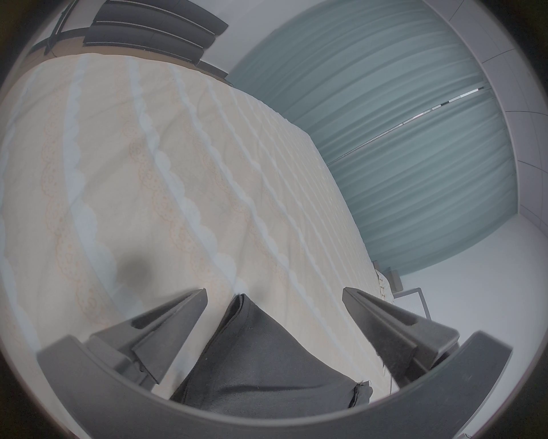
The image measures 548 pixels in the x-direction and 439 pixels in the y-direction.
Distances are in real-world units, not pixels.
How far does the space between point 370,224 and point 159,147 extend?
1.765 metres

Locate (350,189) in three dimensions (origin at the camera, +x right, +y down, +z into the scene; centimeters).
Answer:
(78.3, -31.5, 138.5)

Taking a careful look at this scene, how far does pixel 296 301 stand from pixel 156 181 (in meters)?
0.206

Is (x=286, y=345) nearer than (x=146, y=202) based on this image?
No

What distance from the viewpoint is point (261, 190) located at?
21.6 centimetres

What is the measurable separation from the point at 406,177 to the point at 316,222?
145.2cm

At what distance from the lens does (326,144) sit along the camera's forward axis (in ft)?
4.289

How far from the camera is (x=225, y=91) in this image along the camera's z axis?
0.850 feet

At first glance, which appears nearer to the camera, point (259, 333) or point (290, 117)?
point (259, 333)

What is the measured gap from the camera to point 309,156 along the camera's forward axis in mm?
667

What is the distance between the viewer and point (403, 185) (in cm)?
113.9

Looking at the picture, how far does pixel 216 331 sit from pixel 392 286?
6.897 ft

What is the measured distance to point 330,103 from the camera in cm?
112.6

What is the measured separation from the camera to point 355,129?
1143 millimetres

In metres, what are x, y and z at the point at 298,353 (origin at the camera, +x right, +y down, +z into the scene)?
(0.027, 0.143, 0.124)

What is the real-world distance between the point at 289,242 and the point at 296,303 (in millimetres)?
88

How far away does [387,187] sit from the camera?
1.215 metres

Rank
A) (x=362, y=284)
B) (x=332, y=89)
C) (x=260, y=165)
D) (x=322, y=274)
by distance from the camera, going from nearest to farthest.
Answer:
(x=260, y=165), (x=322, y=274), (x=362, y=284), (x=332, y=89)

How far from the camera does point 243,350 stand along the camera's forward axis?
85 millimetres

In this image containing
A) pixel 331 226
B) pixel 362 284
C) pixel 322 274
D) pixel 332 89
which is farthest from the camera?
pixel 332 89

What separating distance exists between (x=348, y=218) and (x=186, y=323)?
102.7 centimetres

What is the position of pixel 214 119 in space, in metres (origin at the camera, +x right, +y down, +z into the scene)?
(-0.089, -0.153, 0.190)
